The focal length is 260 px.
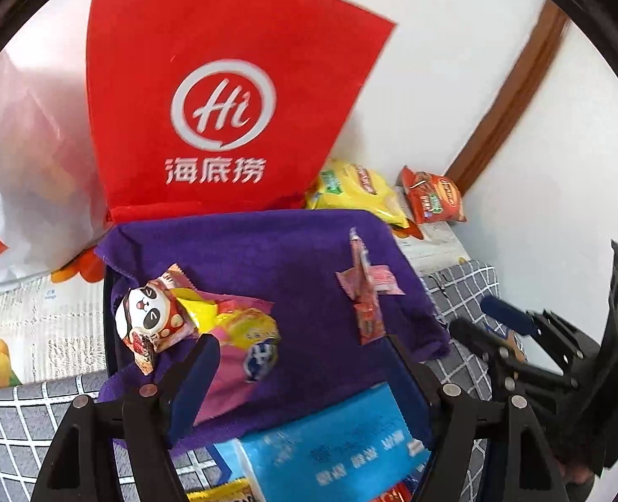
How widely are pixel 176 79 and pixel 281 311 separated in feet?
0.750

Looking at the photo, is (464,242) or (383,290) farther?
(464,242)

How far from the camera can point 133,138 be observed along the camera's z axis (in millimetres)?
159

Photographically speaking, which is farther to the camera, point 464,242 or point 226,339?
point 464,242

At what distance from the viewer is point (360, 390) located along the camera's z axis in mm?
184

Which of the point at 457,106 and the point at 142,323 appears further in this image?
the point at 457,106

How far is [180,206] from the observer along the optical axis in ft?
0.777

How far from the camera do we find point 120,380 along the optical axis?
13.1cm

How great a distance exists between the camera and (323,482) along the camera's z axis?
117mm

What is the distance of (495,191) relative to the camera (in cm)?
49.9

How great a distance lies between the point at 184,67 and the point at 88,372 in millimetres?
258

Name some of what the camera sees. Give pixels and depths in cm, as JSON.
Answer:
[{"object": "yellow-and-pink snack bag", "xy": [242, 348], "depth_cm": 14.5}, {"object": "long red stick snack", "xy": [367, 311], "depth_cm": 25.1}, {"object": "panda-print packet", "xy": [150, 315], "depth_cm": 14.8}, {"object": "purple towel", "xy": [288, 260], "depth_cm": 29.1}, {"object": "blue box", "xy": [334, 444], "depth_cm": 13.7}]

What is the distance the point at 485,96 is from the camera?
39.5 centimetres

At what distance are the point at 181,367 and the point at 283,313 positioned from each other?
17.5 cm

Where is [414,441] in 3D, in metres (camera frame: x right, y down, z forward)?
(0.088, 0.151, 0.152)

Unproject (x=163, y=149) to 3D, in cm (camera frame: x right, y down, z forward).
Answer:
(-12.2, -8.9, 18.3)

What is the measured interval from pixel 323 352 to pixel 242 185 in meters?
0.183

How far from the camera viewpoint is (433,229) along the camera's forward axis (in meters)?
0.477
